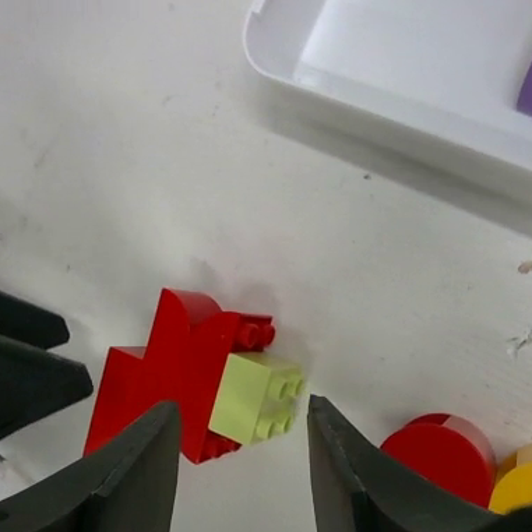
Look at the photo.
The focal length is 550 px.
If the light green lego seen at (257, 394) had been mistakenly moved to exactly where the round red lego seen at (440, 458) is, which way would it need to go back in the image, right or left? left
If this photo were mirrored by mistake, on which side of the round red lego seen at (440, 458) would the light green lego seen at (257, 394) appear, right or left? right
